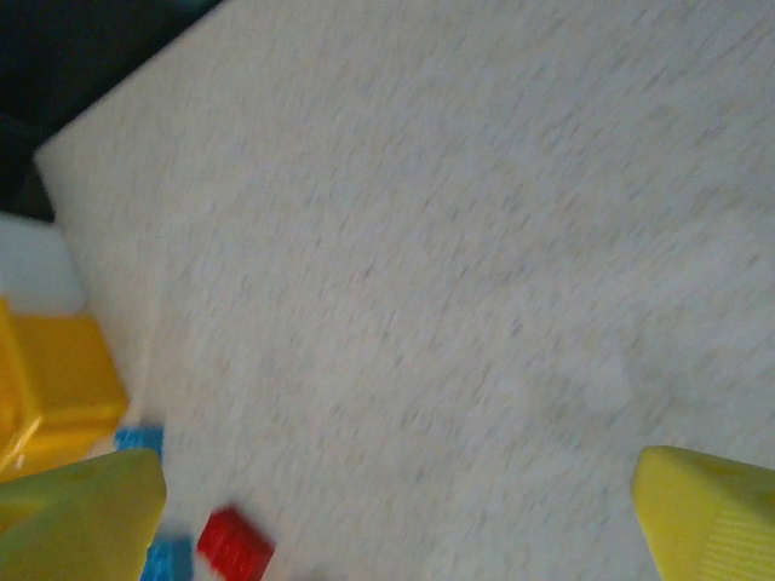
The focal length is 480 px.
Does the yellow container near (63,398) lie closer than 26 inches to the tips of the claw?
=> Yes
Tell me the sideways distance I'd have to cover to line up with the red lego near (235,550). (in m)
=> 0.103 meters left, approximately.
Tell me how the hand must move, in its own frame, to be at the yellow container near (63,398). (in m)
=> Go 0.252 meters left, 0.158 meters down and 0.218 meters forward.
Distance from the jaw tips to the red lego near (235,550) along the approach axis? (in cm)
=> Around 13.5 centimeters forward.
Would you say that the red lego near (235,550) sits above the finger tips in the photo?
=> No.
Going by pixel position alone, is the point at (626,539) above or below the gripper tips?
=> In the shot, the point at (626,539) is below the gripper tips.
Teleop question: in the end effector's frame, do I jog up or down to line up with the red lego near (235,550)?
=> In the gripper's frame, the vertical direction toward the red lego near (235,550) is down.
